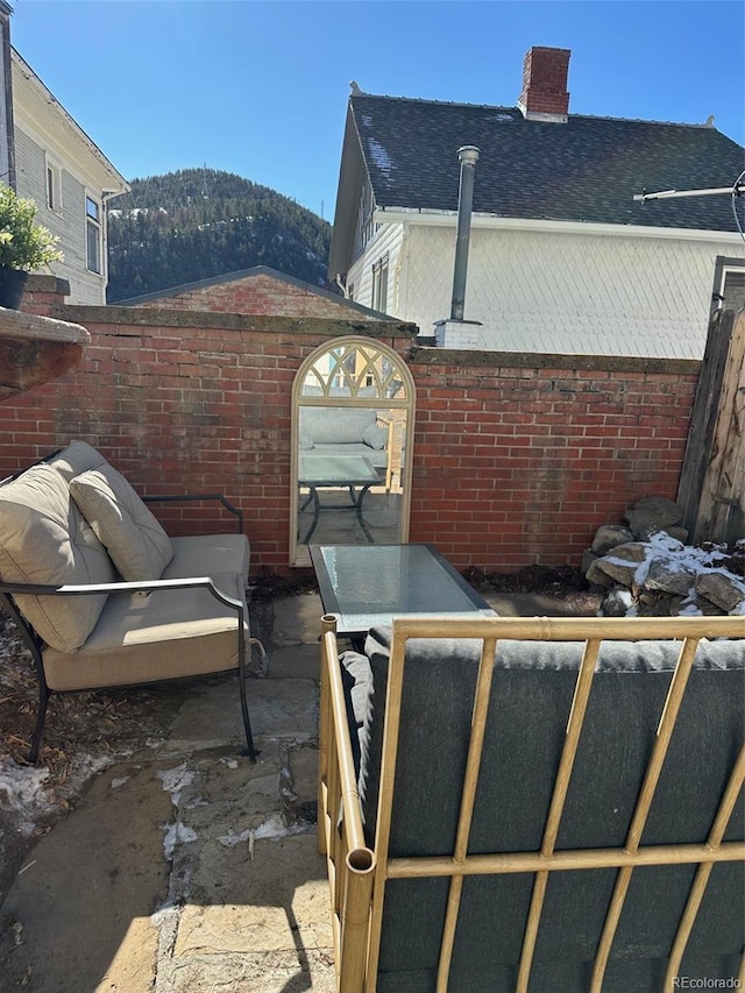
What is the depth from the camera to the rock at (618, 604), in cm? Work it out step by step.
Edge pixels: (601, 603), (636, 603)
Physical size across the view ≈ 21.4 cm
Apparent size = 636 - 601 = 35 px
Focal length ≈ 610 px
Depth = focal length * physical size / apparent size = 610 * 21.4 / 35 = 373.0 cm
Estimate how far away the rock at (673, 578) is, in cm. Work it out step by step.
Edge pixels: (647, 574), (694, 583)
Physical size across the view ≈ 27.6 cm
Apparent size = sqrt((694 - 647)^2 + (583 - 574)^2) = 48 px
Depth = focal length * physical size / apparent size = 610 * 27.6 / 48 = 350.8 cm
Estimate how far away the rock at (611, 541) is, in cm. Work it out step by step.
Edge pixels: (590, 551), (631, 531)
Physical size across the view ≈ 31.1 cm
Apparent size = sqrt((631 - 590)^2 + (551 - 531)^2) = 46 px
Depth = focal length * physical size / apparent size = 610 * 31.1 / 46 = 412.4 cm
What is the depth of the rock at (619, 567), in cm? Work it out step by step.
Edge pixels: (594, 560), (644, 560)
Physical size across the view ≈ 31.9 cm
Apparent size = 644 - 594 = 50 px
Depth = focal length * physical size / apparent size = 610 * 31.9 / 50 = 389.2 cm
